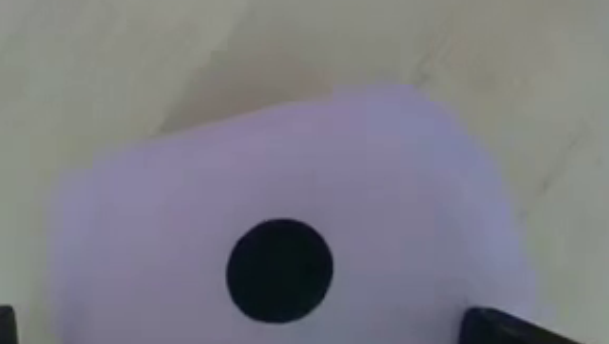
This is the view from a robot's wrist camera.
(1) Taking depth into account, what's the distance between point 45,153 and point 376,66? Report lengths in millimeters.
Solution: 96 mm.
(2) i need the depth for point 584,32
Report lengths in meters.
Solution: 0.207 m.
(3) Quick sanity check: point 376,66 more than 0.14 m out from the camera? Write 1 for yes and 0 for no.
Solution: 1
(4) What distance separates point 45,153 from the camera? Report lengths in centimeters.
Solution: 18.6 cm.
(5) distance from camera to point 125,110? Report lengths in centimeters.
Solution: 18.9 cm.
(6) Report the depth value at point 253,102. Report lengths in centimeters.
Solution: 19.4 cm.
